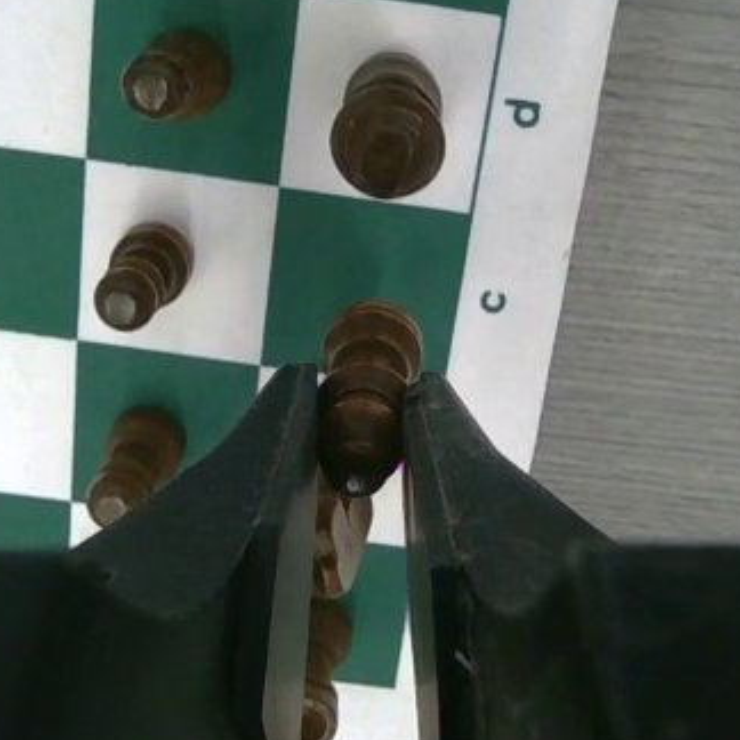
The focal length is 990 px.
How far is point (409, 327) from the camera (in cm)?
16.1
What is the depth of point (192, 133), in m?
0.185
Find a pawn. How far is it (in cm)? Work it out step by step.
Location: (149, 270)
Endpoints: (110, 262), (176, 294)
Span in pixels = √((176 − 110)² + (294 − 262)²) = 73 px
Actual span ≈ 1.3 cm
Depth = focal length × actual span ÷ span in pixels = 990 × 1.3 ÷ 73 = 17.6 cm
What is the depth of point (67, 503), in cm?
20.9
